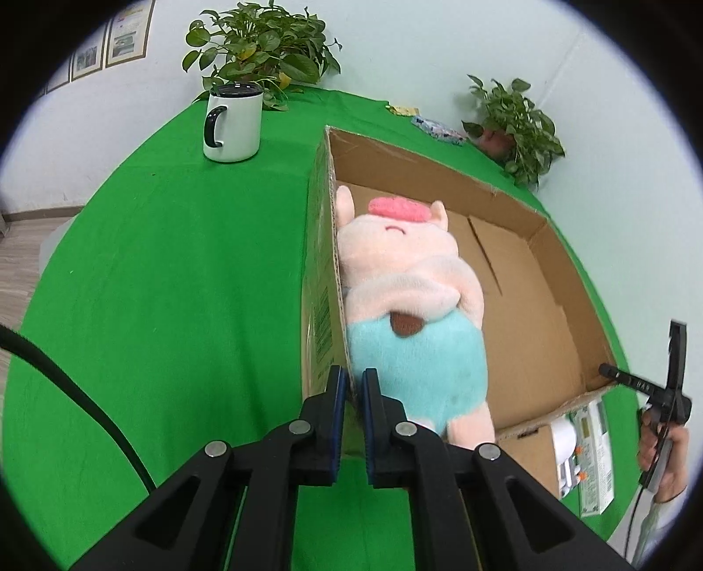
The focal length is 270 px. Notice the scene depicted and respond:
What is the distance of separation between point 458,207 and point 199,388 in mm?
426

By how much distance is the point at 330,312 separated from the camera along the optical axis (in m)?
0.144

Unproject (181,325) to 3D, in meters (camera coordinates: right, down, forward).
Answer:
(-0.139, 0.019, 0.185)

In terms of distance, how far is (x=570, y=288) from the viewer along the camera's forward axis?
0.355 m

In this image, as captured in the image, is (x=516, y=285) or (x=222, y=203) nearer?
(x=222, y=203)

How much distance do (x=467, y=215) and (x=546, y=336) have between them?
0.235 m

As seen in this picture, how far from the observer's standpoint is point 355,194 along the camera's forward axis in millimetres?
342

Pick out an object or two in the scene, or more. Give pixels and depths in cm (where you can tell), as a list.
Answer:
- leafy potted plant (259,48)
- open brown cardboard box (526,308): 33.6 cm

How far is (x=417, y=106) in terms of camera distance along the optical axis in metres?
0.817

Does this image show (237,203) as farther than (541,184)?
No

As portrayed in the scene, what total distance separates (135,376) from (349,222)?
203 mm

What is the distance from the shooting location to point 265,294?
0.226 metres

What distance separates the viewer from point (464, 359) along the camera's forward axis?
0.125 metres

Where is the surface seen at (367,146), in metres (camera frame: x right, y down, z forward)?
(0.019, -0.204, 0.311)

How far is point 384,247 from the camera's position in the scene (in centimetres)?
15.3

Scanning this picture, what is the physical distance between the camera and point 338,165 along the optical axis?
33.0cm

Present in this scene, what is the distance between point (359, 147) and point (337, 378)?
312 millimetres

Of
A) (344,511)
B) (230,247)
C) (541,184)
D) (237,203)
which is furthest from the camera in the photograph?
(541,184)
